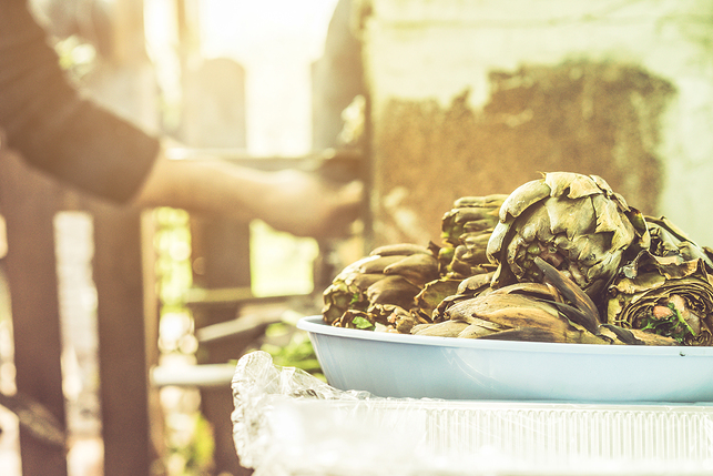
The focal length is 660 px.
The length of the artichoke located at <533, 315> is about 18.0 centimetres.
